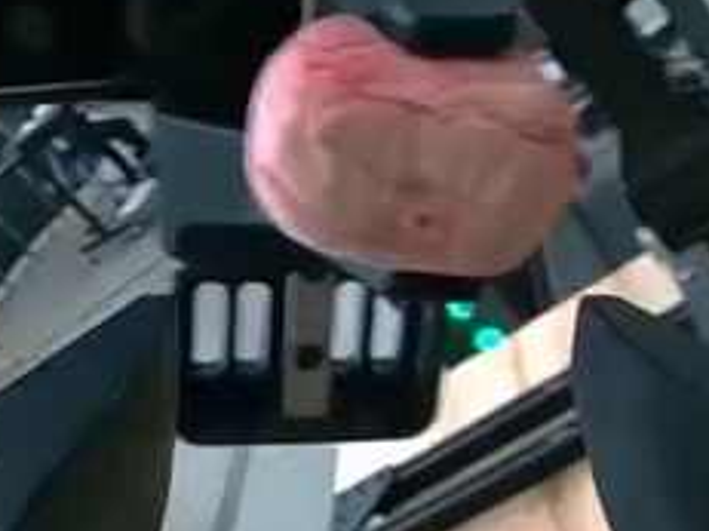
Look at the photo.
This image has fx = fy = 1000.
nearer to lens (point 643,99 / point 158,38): point 158,38
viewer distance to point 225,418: 19 centimeters
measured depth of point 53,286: 521 centimeters
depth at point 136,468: 9 centimeters
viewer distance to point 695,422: 8 centimeters
